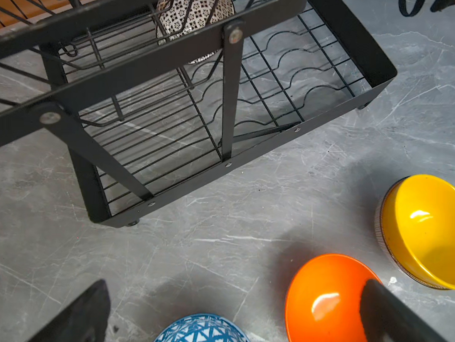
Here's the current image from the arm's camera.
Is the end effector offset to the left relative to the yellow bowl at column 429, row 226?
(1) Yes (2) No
1
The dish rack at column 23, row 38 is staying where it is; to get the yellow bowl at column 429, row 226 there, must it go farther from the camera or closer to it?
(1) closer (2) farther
1
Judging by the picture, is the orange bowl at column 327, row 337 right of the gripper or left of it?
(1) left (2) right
2
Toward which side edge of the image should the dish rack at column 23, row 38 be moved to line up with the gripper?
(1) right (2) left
1
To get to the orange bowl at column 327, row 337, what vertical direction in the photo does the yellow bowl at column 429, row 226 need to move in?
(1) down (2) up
1
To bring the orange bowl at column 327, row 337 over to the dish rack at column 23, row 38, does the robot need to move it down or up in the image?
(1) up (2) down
1
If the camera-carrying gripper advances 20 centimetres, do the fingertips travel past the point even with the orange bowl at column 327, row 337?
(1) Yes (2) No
1
